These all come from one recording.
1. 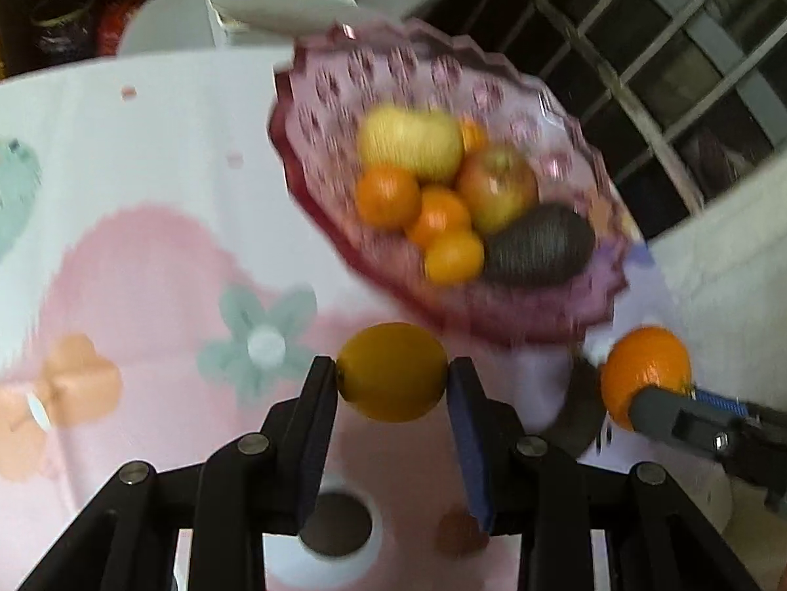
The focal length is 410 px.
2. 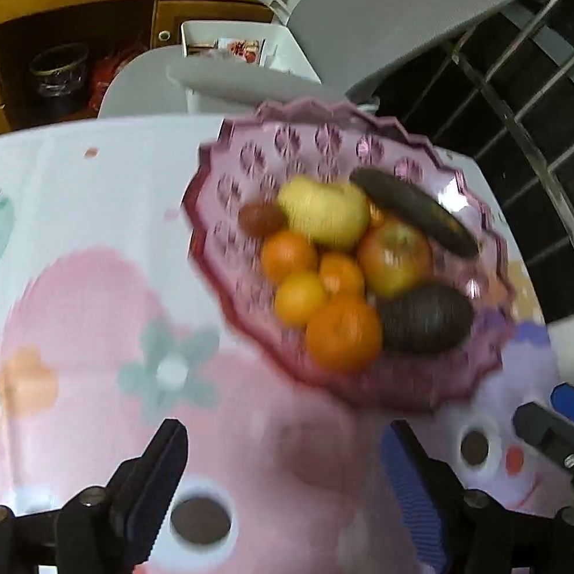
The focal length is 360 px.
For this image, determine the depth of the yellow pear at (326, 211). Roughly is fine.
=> about 9 inches
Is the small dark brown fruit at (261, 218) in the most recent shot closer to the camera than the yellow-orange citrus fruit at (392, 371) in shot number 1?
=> no
